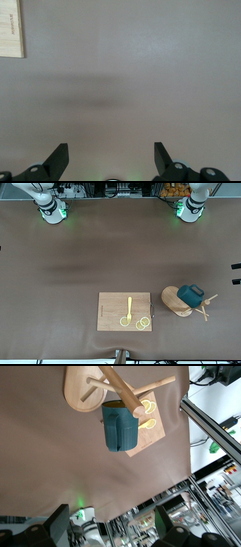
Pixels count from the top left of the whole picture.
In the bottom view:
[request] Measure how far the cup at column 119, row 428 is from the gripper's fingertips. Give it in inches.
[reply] 6.9 inches.
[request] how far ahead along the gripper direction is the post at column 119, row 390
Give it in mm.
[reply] 118 millimeters.
